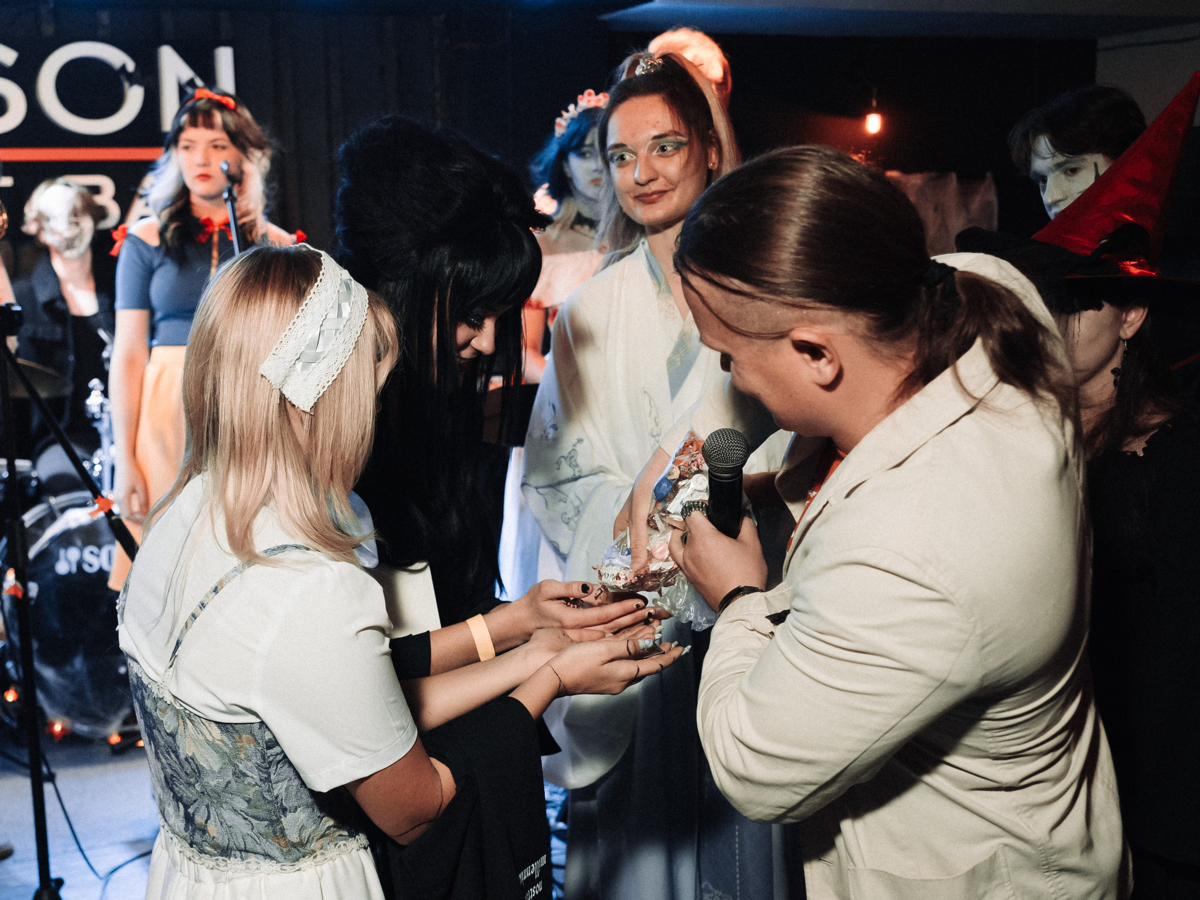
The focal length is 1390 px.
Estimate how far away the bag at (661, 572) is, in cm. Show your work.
Endpoints: (691, 431), (692, 630)
True size ≈ 22.5 cm
Size in pixels = sqrt((692 - 691)^2 + (630 - 431)^2) = 199 px
Distance = focal length * true size / size in pixels = 1390 * 22.5 / 199 = 157.2 cm
